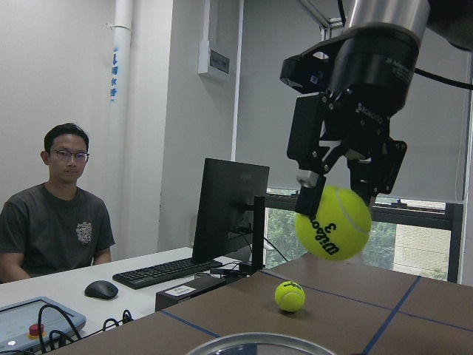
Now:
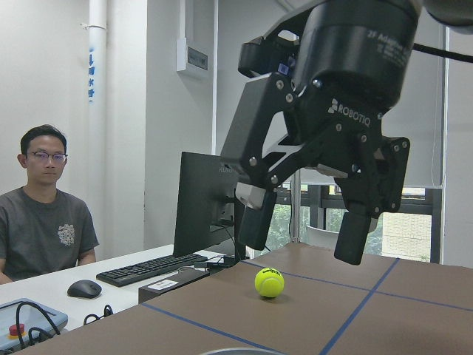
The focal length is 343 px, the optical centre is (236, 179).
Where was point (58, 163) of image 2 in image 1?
[80, 162]
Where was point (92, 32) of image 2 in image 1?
[117, 32]
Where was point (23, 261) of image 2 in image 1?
[41, 257]
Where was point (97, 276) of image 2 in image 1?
[114, 277]
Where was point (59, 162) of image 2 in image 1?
[81, 161]
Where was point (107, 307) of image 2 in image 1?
[126, 312]
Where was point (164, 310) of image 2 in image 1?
[184, 320]
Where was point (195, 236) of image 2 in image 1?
[214, 243]
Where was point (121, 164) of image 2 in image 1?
[139, 164]
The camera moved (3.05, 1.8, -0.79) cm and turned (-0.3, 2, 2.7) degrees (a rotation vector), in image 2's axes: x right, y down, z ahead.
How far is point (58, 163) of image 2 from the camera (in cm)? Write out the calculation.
In image 1: (80, 162)
Lens distortion: small
Without the rotation = (80, 162) rotated by (0.3, -2, -2.7) degrees = (65, 168)
Shift in x = 65 − 58 = 7 px, too small to triangulate
Depth ≈ 150.8 cm
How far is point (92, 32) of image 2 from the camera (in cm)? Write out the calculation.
In image 1: (117, 32)
Lens distortion: small
Without the rotation = (117, 32) rotated by (0.3, -2, -2.7) degrees = (96, 34)
Shift in x = 96 − 92 = 4 px, too small to triangulate
Depth ≈ 231.0 cm
